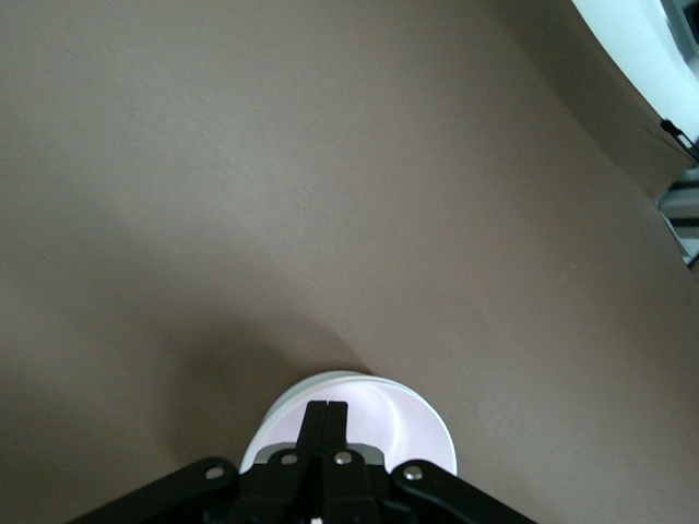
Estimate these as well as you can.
Tell me the distance between pixel x=650, y=452 and the pale pink bowl located at x=382, y=419.

Just about 24.3 centimetres.

Estimate the camera's range to pixel x=277, y=186.

24.8 centimetres.

Is it pixel x=486, y=37 or pixel x=129, y=72 that's closer to the camera?

Pixel x=129, y=72.

How far does pixel x=74, y=43 lie from the point of view of this shot?

Approximately 21.6 centimetres.

Could you work out the distance between pixel x=129, y=72 and pixel x=486, y=37?

About 21.6 centimetres, straight-line.

